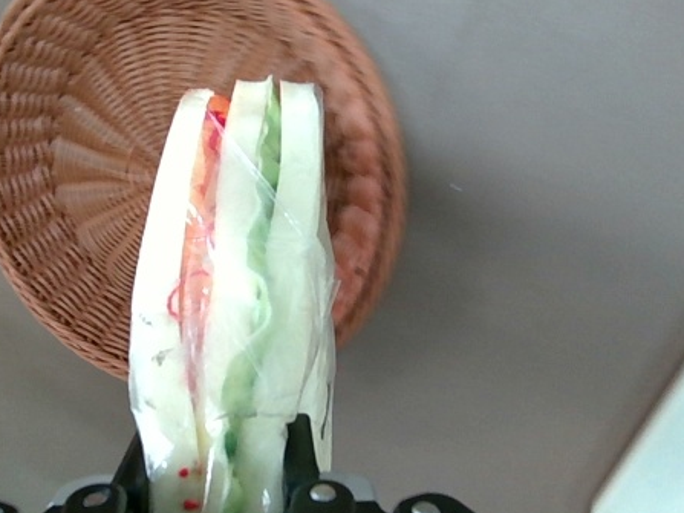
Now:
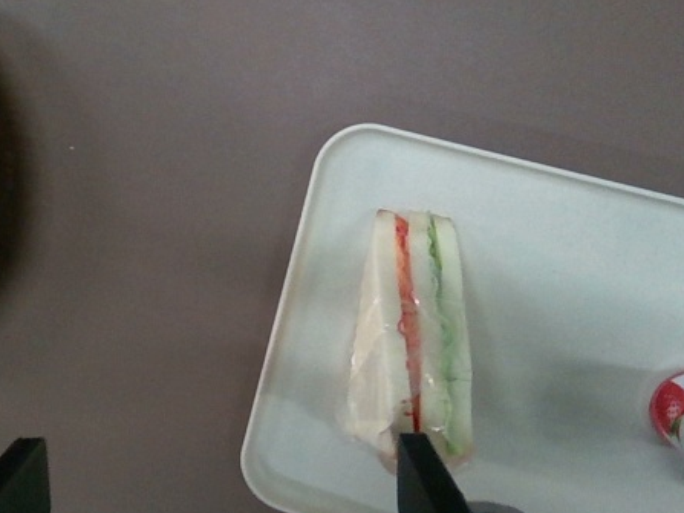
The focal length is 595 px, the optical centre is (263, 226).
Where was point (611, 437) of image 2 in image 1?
out of view
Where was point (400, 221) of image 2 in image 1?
out of view
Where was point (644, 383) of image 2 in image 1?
out of view
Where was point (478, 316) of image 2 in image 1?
out of view
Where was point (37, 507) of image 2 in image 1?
on the gripper
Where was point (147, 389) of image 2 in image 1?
[492, 432]
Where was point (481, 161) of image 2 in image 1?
out of view
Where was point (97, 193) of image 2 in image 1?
[477, 238]
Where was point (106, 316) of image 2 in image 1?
[461, 359]
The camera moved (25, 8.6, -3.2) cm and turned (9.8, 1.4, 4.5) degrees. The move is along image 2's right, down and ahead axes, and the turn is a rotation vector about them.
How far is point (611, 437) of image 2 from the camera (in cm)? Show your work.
Same point in image 1: out of view, so can't triangulate
Estimated depth ~ 35.7 cm
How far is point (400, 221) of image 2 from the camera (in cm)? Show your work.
Same point in image 1: out of view, so can't triangulate
Estimated depth ~ 36.1 cm
